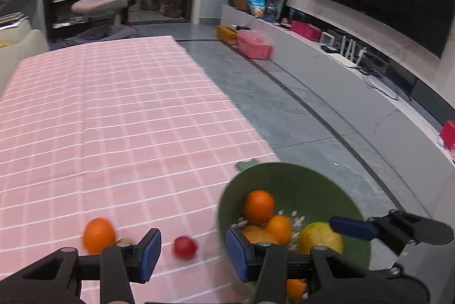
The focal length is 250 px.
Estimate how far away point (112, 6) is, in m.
1.71
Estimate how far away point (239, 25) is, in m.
2.22
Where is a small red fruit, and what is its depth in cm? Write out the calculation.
Position in the image: (185, 247)
Edges: (173, 243), (196, 253)
Apparent span = √((196 - 173)² + (253 - 243)²) = 25 px
True span ≈ 3.1 cm
Depth = focal length × true span / apparent span = 250 × 3.1 / 25 = 31.0 cm
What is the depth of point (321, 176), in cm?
31.5
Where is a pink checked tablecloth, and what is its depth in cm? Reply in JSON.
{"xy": [111, 136], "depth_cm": 45.6}
